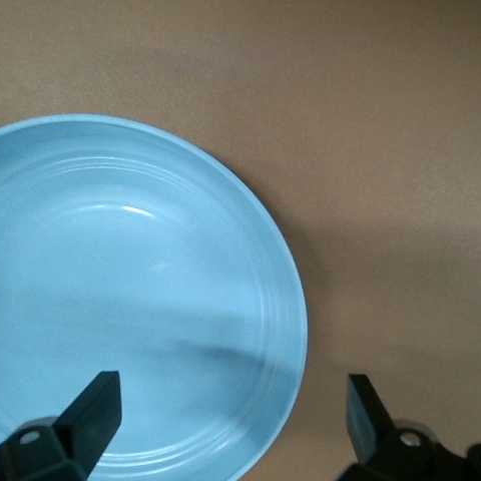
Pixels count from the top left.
(1) Should the jaws be shifted right to match up with the light blue plate near <111, 290>? Reply YES or NO.
Solution: NO
(2) what's the forward distance to the light blue plate near <111, 290> from the fingertips along the approach axis
Solution: 3.3 centimeters
(3) Per the end effector's camera, does it need to go up or down to point at the light blue plate near <111, 290>?
Solution: Up
